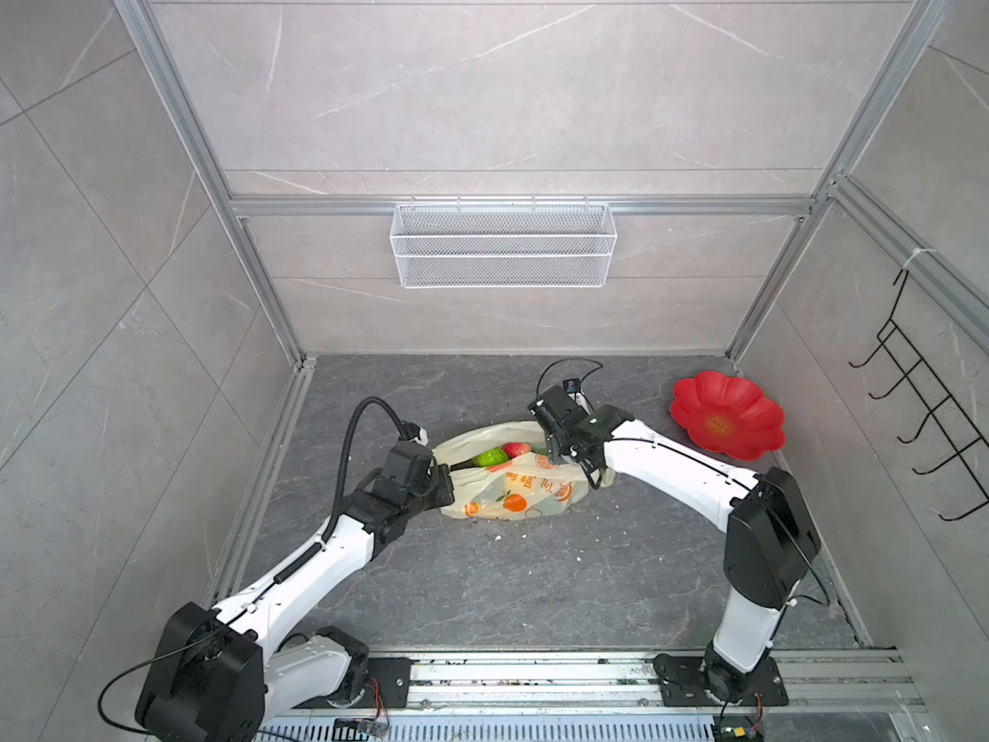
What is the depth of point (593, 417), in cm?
65.1
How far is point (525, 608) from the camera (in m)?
0.829
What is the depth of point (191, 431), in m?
0.861
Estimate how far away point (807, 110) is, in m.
0.824
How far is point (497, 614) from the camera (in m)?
0.822
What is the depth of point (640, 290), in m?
1.122
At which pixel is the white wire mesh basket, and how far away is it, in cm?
(459, 239), 98.7 cm
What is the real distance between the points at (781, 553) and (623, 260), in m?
0.748
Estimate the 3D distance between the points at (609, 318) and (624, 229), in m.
0.244
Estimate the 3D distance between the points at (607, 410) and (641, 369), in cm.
60.6
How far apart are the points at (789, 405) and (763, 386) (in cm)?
7.6
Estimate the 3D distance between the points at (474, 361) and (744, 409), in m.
0.676
